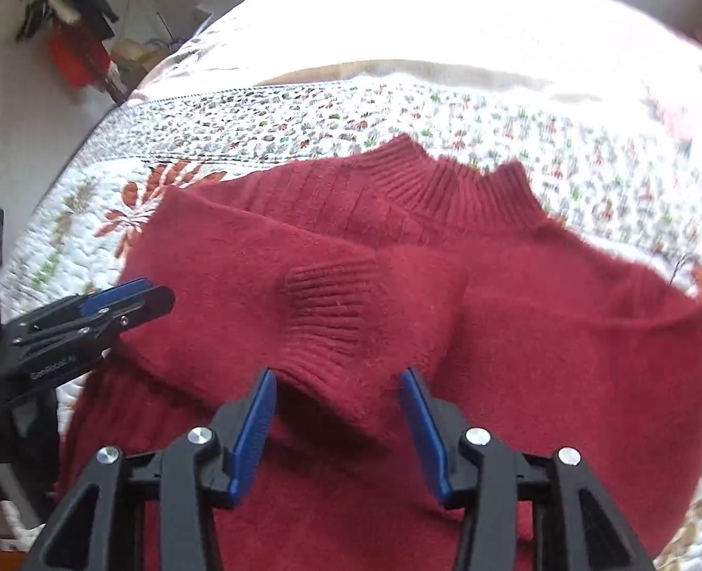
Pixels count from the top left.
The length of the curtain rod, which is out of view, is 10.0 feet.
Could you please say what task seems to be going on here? Folding a garment
Camera distance of the sweater seen at (x=520, y=352)? No need to be exact. 18 centimeters.
Which lies at the greater depth: the spot seen at (x=327, y=315) or the surface at (x=298, y=225)? The surface at (x=298, y=225).
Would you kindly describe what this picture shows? A red knitted garment with ribbed edges lies partly folded on a patterned, quilted cover, with black gripper jaws with blue pads in front of it and another similar gripper at the left.
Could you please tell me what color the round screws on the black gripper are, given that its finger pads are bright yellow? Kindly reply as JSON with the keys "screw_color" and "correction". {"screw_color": "silver", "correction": "The finger pads are blue, not bright yellow."}
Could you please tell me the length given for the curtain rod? 10.0 feet
